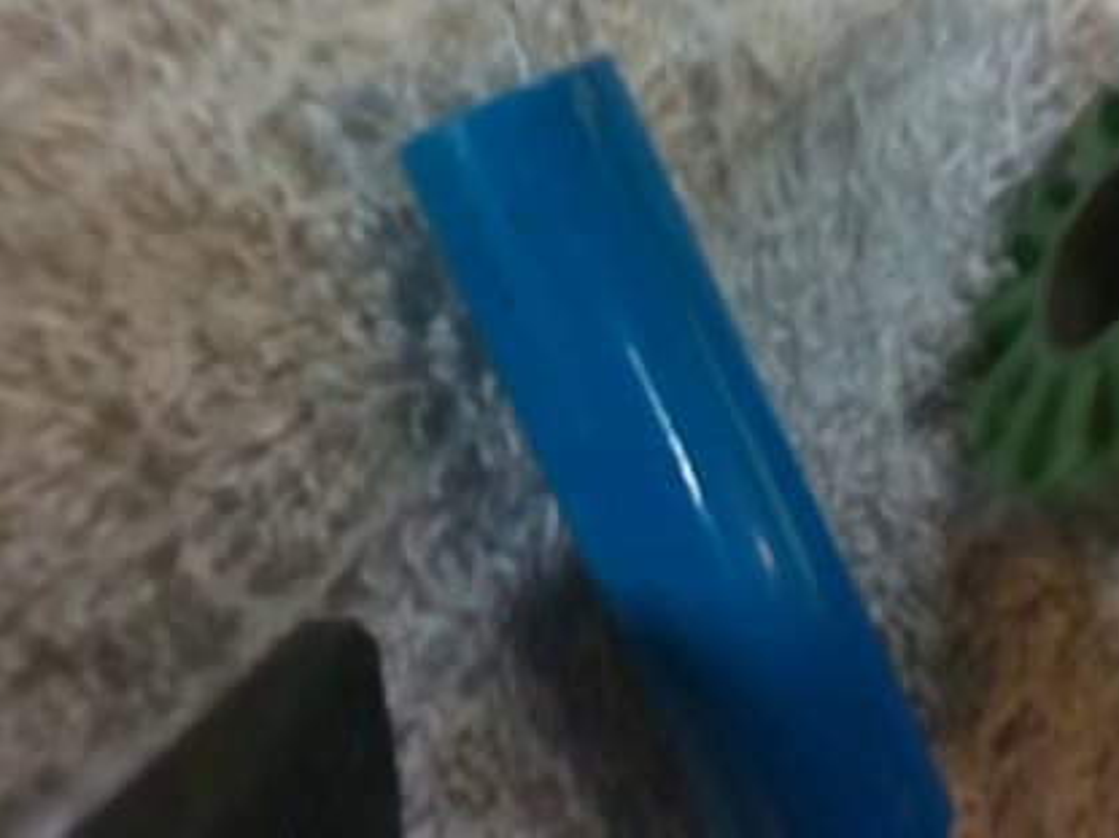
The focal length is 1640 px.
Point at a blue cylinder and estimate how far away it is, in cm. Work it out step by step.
Pixel: (554, 211)
Edges: (573, 533), (784, 437)
Size in pixels = sqrt((784 - 573)^2 + (533 - 437)^2) = 232 px
Actual size: about 1.7 cm
Depth = focal length * actual size / size in pixels = 1640 * 1.7 / 232 = 12.0 cm
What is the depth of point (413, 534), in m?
0.13
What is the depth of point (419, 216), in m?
0.13
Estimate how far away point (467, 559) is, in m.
0.13
